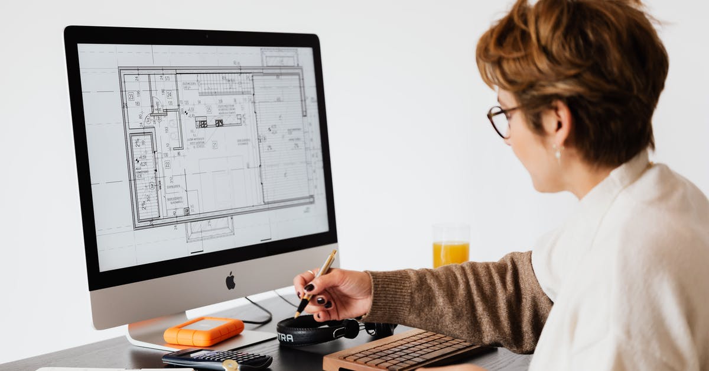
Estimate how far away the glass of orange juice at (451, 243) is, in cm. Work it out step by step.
Opposite edges: (451, 223), (451, 264)
Actual size ≈ 9.9 cm
Apparent size = 264 - 223 = 41 px
Focal length ≈ 700 px
Depth = focal length × actual size / apparent size = 700 × 9.9 / 41 = 169.0 cm
